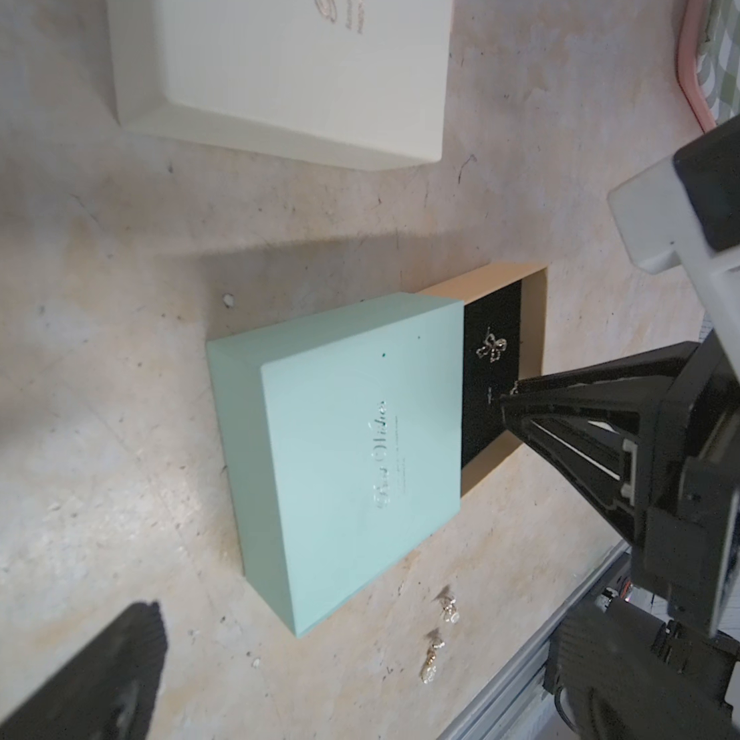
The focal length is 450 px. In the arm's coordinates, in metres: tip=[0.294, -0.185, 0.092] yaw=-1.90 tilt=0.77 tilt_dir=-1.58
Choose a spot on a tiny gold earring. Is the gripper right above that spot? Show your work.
Tiny gold earring: at (517, 387)
Where the gripper would land: (191, 476)
Gap right in the picture ≈ 0.146 m
Gap up in the picture ≈ 0.008 m
Picture right, in the arm's axes = (cos(yaw), sin(yaw)) = (cos(-1.90), sin(-1.90)) = (-0.323, -0.946)
Picture up, in the arm's axes = (-sin(yaw), cos(yaw)) = (0.946, -0.323)
Move = gap right × picture right + gap up × picture up = 0.146 × (-0.323, -0.946) + 0.008 × (0.946, -0.323) = (-0.040, -0.141) m
Goal = tip + move = (0.294, -0.185) + (-0.040, -0.141) = (0.254, -0.326) m
Distance to move = √((-0.040)² + (-0.141)²) = 0.147 m
Lined up (within 0.02 m)? 0.147 ≥ 0.02, so no
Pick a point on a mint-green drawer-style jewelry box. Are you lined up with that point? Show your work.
Mint-green drawer-style jewelry box: at (345, 438)
Where the gripper would land: (191, 476)
Gap right in the picture ≈ 0.036 m
Gap up in the picture ≈ 0.015 m
Picture right, in the arm's axes = (cos(yaw), sin(yaw)) = (cos(-1.90), sin(-1.90)) = (-0.323, -0.946)
Picture up, in the arm's axes = (-sin(yaw), cos(yaw)) = (0.946, -0.323)
Move = gap right × picture right + gap up × picture up = 0.036 × (-0.323, -0.946) + 0.015 × (0.946, -0.323) = (0.003, -0.039) m
Goal = tip + move = (0.294, -0.185) + (0.003, -0.039) = (0.297, -0.224) m
Distance to move = √(0.003² + (-0.039)²) = 0.039 m
Lined up (within 0.02 m)? 0.039 ≥ 0.02, so no
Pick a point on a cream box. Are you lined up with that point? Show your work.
Cream box: at (277, 43)
Where the gripper would land: (191, 476)
Gap right in the picture ≈ 0.015 m
Gap up in the picture ≈ 0.115 m
Picture right, in the arm's axes = (cos(yaw), sin(yaw)) = (cos(-1.90), sin(-1.90)) = (-0.323, -0.946)
Picture up, in the arm's axes = (-sin(yaw), cos(yaw)) = (0.946, -0.323)
Move = gap right × picture right + gap up × picture up = 0.015 × (-0.323, -0.946) + 0.115 × (0.946, -0.323) = (0.104, -0.051) m
Goal = tip + move = (0.294, -0.185) + (0.104, -0.051) = (0.398, -0.236) m
Distance to move = √(0.104² + (-0.051)²) = 0.116 m
Lined up (within 0.02 m)? 0.116 ≥ 0.02, so no
